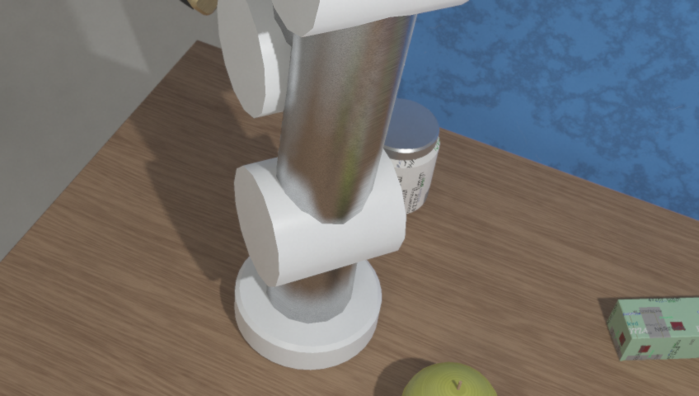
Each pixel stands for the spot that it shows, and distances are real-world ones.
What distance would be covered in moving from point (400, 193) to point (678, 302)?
1.039 ft

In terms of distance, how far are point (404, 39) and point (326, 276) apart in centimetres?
25.8

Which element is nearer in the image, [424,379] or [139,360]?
[424,379]

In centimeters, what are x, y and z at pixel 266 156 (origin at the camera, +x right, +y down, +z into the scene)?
(-8.8, -4.4, 104.0)

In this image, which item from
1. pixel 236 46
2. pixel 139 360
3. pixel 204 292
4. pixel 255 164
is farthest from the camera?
pixel 204 292

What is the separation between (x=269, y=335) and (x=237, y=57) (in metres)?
0.255

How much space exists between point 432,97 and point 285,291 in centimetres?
48.6

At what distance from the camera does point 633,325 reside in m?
0.890

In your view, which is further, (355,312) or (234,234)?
(234,234)

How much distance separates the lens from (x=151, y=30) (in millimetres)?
2130

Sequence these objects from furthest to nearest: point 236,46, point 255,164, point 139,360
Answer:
point 139,360 → point 255,164 → point 236,46

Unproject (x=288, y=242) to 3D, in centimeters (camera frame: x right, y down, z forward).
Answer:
(-4.7, 3.4, 74.6)

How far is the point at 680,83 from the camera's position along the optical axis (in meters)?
1.089

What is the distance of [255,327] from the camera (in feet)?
2.796

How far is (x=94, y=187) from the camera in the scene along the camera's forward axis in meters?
0.986

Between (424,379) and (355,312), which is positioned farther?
(355,312)

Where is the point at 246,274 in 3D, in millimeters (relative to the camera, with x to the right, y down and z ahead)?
(-93, 69, 888)

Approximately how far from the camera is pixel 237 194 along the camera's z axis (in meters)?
0.815

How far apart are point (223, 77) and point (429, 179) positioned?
0.288 metres

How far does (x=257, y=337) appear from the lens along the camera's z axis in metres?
0.855

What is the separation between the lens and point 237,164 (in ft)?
3.371

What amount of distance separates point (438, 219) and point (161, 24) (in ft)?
4.307

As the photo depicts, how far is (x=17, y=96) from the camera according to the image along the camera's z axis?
1.949 meters
